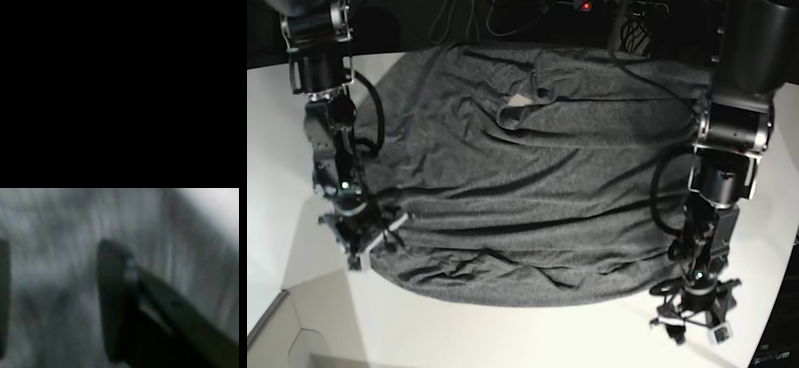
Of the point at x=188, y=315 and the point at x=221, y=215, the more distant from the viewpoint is the point at x=221, y=215.
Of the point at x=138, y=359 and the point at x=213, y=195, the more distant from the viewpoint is the point at x=213, y=195.
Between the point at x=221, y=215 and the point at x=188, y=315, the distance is 11.3 centimeters.
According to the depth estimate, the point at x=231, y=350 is 6.7 centimeters from the camera.
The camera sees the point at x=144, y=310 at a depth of 8.3 centimeters.
